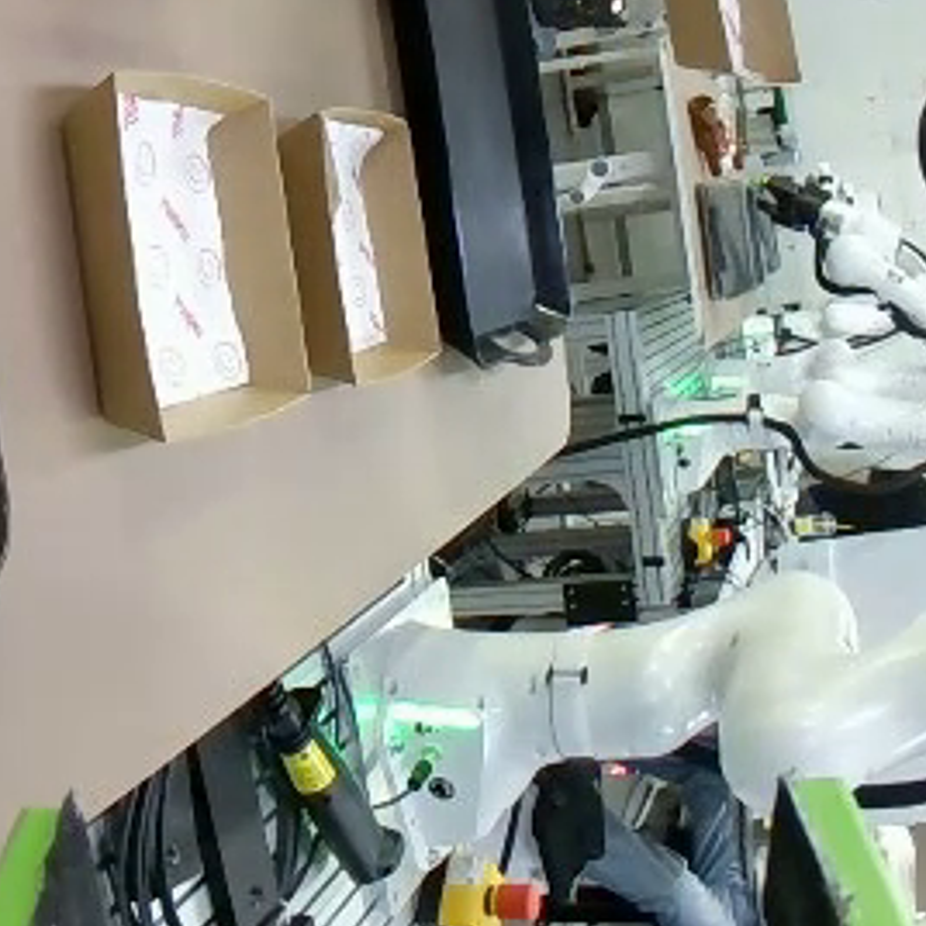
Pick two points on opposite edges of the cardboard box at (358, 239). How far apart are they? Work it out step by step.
Physical size ≈ 15.6 cm
Opposite edges: (339, 107), (378, 377)
Size in the image = √((378 - 339)² + (377 - 107)²) = 273 px
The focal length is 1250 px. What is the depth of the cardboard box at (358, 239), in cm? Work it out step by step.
Depth = focal length · physical size / size in the image = 1250 · 15.6 / 273 = 71.4 cm
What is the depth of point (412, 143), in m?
0.825
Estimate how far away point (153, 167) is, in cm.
52.4
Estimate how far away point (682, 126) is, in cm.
250.5
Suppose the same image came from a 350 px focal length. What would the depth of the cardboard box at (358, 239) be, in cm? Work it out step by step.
Depth = focal length · physical size / size in the image = 350 · 15.6 / 273 = 20.0 cm
